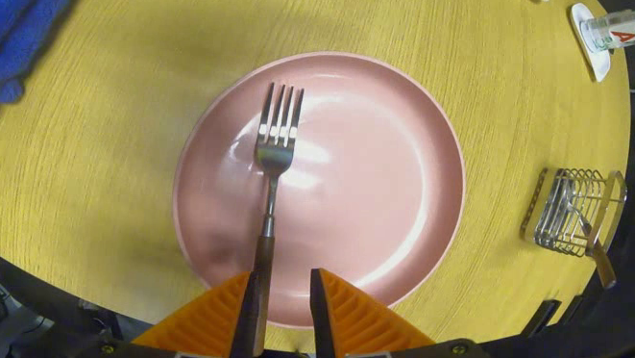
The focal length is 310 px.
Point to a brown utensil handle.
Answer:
(599,263)

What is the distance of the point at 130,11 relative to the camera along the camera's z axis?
0.574 ft

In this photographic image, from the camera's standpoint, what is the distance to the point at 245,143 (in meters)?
0.204

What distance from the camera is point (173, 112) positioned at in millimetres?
196

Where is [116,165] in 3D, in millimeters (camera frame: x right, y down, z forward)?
(-139, -8, 187)

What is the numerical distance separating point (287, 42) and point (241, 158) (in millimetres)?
106

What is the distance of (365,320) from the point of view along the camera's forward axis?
0.104 meters

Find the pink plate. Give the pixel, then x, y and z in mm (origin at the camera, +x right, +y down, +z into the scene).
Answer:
(398, 179), at (63, 1, 242)

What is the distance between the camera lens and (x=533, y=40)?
30.0cm

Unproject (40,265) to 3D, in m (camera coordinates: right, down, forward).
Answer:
(-0.219, 0.088, 0.172)

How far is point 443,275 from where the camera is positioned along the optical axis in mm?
283

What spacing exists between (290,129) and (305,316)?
0.157 m

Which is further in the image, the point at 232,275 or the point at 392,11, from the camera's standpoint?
the point at 392,11

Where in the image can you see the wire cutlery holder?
(571,210)

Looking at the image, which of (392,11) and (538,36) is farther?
(538,36)

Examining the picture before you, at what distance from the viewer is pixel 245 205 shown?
0.695ft

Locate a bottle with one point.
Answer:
(623,29)

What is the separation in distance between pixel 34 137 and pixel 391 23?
0.314m

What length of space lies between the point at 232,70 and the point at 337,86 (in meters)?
0.077

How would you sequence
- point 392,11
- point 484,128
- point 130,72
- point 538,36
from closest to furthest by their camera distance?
1. point 130,72
2. point 392,11
3. point 484,128
4. point 538,36

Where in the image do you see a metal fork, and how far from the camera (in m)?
(275,152), 0.207 m

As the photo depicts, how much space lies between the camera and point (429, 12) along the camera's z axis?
25.1 centimetres
